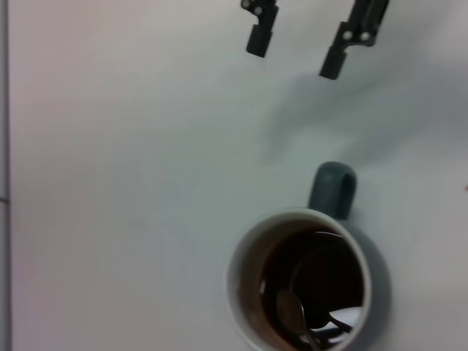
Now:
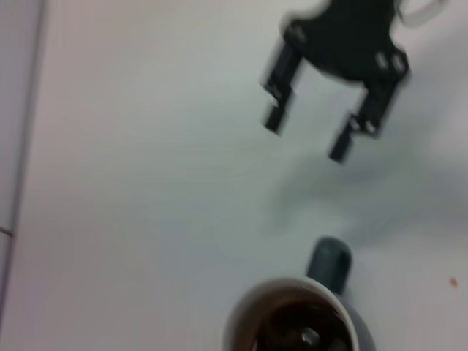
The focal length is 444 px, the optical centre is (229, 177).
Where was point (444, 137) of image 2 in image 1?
[443, 36]
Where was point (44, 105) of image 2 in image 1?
[13, 60]
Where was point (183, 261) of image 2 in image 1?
[182, 205]
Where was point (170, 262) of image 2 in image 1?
[169, 208]
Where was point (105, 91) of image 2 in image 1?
[73, 35]
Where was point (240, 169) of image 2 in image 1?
[228, 101]
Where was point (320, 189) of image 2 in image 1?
[315, 112]
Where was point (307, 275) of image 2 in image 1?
[308, 206]
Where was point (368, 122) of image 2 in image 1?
[362, 31]
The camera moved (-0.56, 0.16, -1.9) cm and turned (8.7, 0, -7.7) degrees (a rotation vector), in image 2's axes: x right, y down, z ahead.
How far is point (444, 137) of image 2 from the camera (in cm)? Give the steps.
Match in image 1: (443, 36)
Lens distortion: small
Without the rotation = (443, 36) rotated by (-8.7, 0, 7.7) degrees = (448, 136)
Parallax in x = 448 - 444 = 4 px, too small to triangulate
Depth: about 29.9 cm
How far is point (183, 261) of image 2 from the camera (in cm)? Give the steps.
Match in image 1: (182, 205)
Lens distortion: small
Without the rotation = (182, 205) rotated by (-8.7, 0, 7.7) degrees = (173, 267)
Parallax in x = 173 - 183 = -10 px
Pixels from centre = 173 - 229 = -56 px
Depth = (focal length * move right - pixels from centre * move ahead) / parallax = (444 * (-0.56) - (-56) * (-1.9)) / (-10) = (-248.64 - 106.4) / (-10) = -355.04 / (-10) = 35.5 cm
